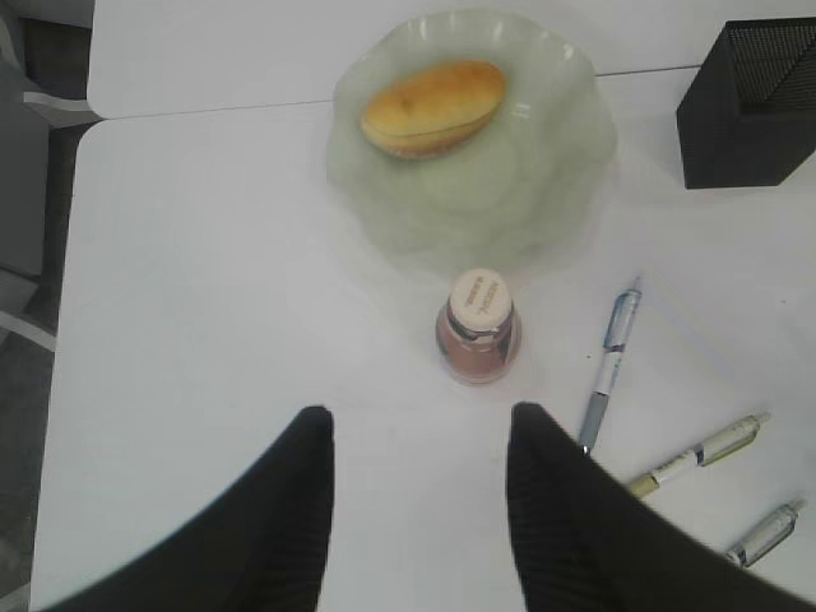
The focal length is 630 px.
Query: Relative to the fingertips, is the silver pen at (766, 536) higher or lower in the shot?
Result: lower
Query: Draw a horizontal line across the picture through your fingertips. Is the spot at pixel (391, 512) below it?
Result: yes
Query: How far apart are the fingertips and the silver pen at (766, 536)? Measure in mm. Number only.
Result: 402
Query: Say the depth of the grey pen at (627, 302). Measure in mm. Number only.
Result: 469
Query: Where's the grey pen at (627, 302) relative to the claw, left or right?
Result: right
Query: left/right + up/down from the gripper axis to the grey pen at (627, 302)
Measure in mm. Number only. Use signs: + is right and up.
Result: [159, -108]
